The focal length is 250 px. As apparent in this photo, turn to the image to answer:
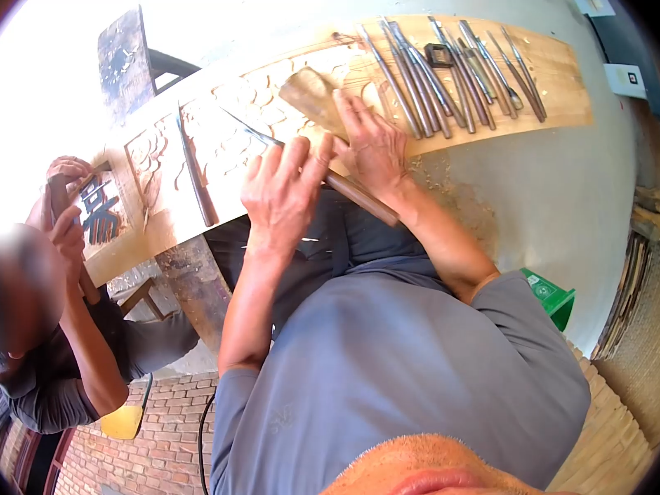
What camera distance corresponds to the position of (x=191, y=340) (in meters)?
0.678

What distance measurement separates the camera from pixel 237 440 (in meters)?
0.211

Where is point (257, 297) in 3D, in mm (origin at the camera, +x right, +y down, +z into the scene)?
(-98, 68, 330)

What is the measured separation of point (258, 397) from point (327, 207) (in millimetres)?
334

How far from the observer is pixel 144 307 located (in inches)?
45.92

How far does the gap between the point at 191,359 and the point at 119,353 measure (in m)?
0.804

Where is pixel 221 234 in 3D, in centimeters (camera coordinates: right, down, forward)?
(-23.8, -2.9, 52.2)

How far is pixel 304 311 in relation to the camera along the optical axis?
384 mm

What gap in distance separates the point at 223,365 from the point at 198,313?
24.1cm

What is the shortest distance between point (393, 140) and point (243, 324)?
341mm

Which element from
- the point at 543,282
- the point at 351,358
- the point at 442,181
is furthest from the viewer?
the point at 543,282

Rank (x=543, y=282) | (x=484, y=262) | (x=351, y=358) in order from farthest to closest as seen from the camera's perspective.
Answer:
(x=543, y=282)
(x=484, y=262)
(x=351, y=358)

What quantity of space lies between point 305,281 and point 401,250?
0.205m

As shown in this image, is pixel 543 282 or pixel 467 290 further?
pixel 543 282

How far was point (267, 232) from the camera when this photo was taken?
292mm

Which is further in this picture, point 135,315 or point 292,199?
point 135,315

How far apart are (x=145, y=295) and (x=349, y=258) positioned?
1.064 m

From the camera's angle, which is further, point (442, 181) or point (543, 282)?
point (543, 282)

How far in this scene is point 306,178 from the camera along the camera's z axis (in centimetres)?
25.0

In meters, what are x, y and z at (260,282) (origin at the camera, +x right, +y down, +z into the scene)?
(-0.092, 0.045, 0.324)

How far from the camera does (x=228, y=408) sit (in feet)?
0.876

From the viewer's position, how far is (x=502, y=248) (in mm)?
1258

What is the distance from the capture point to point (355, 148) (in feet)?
1.085
